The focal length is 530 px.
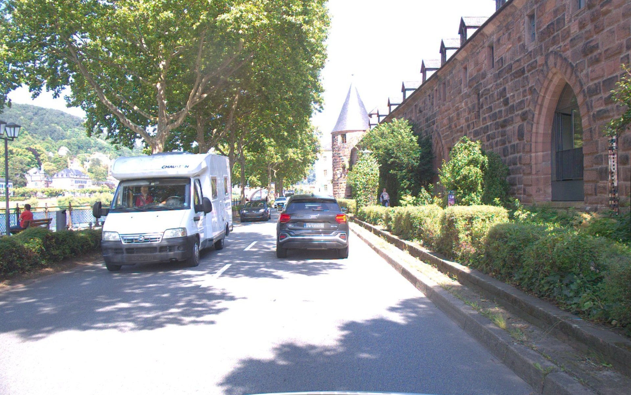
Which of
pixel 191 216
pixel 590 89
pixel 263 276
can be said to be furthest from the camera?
pixel 590 89

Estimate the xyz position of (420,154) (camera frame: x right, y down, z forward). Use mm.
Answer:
(6661, -2516, 35525)

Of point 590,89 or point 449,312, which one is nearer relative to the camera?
point 449,312

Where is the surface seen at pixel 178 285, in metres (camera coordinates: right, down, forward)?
(-2.51, 1.53, 9.38)

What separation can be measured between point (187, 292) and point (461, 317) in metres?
4.31

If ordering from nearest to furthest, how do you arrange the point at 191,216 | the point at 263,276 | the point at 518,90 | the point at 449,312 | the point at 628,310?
the point at 628,310 < the point at 449,312 < the point at 263,276 < the point at 191,216 < the point at 518,90

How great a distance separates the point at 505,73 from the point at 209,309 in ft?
65.9

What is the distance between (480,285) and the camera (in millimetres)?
7397

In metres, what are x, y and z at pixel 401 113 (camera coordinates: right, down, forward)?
(7.19, -6.79, 47.06)

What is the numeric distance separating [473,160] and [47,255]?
16811mm

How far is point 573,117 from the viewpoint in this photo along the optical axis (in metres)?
19.1

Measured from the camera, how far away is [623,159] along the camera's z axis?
1503cm

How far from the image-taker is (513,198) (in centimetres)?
1957

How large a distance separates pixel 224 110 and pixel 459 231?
38.8 meters

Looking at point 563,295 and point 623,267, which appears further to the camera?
point 563,295

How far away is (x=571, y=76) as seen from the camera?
17.9 meters

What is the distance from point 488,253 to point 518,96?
1612 cm

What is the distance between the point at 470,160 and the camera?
887 inches

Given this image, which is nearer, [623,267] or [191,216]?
[623,267]

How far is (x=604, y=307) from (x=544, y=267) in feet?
3.30

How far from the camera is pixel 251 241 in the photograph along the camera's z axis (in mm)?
17818

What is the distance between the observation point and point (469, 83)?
28341 mm

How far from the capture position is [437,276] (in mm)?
8860
